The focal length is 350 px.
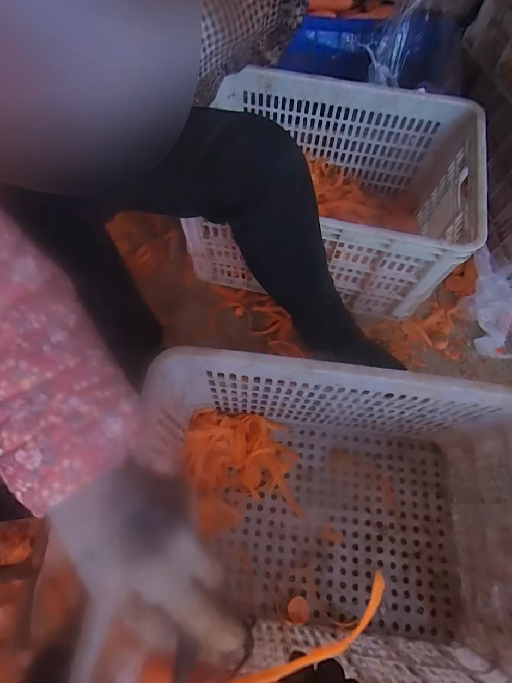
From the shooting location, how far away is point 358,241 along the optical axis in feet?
1.790

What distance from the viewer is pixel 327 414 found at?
23.35 inches

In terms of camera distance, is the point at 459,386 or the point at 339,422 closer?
the point at 459,386

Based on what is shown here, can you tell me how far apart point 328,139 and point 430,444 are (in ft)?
2.046

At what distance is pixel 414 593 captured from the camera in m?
0.562

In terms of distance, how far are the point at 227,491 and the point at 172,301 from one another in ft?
1.283

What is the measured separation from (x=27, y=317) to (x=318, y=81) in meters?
0.602

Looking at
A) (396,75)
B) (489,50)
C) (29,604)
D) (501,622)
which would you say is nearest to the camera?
(501,622)

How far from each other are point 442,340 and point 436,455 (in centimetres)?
24.0

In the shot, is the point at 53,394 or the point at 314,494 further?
the point at 314,494

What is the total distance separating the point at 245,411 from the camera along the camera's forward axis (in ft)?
2.074

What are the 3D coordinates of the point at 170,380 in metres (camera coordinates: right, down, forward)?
(-0.112, 0.051, 0.455)

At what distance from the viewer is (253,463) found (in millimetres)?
622

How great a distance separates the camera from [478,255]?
30.08 inches

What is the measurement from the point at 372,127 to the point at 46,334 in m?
0.683

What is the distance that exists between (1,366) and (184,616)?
18.2 cm

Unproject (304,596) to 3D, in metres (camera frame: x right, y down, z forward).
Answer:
(0.076, 0.403, 0.552)

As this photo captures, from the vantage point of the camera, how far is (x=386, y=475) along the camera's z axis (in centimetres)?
63.0

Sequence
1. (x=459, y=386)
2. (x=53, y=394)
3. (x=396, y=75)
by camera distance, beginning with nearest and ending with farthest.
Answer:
(x=53, y=394)
(x=459, y=386)
(x=396, y=75)

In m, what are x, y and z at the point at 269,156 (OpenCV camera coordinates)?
(0.015, -0.205, 0.388)

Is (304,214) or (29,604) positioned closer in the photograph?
(304,214)

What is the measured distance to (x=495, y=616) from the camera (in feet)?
1.589

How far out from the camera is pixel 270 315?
73.6 centimetres
